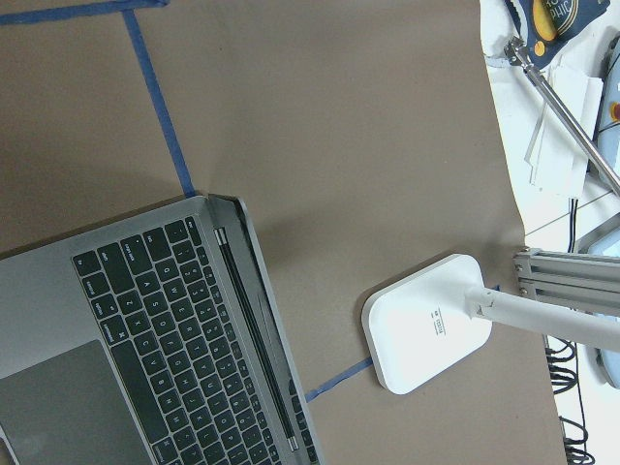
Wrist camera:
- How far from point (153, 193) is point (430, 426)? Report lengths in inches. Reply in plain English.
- Approximately 16.5 in.
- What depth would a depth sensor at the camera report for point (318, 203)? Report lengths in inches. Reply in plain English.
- It's 18.4 in away.
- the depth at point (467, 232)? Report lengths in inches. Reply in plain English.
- The depth is 22.2 in.
